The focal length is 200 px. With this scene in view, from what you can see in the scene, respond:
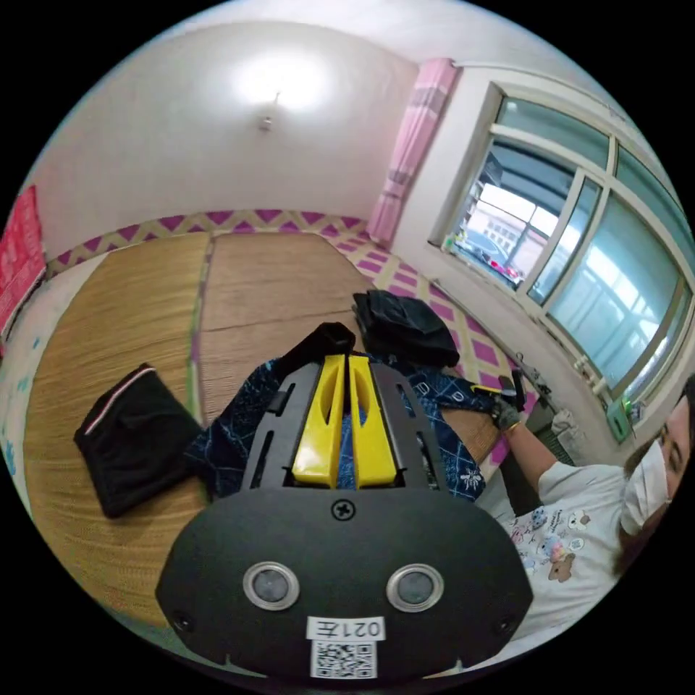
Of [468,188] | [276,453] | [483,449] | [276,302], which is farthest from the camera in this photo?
[468,188]

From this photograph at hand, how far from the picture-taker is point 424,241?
4.179 feet

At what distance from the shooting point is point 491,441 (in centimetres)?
51.4

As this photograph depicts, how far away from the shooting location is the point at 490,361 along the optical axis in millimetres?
813

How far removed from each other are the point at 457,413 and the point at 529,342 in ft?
2.51

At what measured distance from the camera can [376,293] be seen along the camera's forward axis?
635 millimetres

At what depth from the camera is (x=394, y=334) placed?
58.2 cm

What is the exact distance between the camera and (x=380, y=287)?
982 mm

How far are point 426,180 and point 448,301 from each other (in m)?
0.94

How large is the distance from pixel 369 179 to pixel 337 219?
1.394 ft

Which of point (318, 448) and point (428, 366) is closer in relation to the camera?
point (318, 448)

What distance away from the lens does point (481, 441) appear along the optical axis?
0.51 meters

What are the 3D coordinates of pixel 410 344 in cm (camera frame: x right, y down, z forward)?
(18.1, -2.8, 61.1)

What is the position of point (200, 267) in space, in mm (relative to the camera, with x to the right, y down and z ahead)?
(-670, -384, 712)

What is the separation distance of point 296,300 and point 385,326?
361 millimetres

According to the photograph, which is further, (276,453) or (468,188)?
(468,188)

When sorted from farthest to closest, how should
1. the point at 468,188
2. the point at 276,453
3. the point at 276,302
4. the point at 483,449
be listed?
the point at 468,188 > the point at 276,302 > the point at 483,449 > the point at 276,453

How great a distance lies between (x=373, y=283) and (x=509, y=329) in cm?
80.5

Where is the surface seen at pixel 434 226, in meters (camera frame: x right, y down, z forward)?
(0.574, -0.879, 1.186)

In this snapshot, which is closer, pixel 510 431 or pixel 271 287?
pixel 510 431

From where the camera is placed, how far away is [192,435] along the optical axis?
0.30m

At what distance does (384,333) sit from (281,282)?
492 mm

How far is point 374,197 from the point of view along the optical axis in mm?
1393
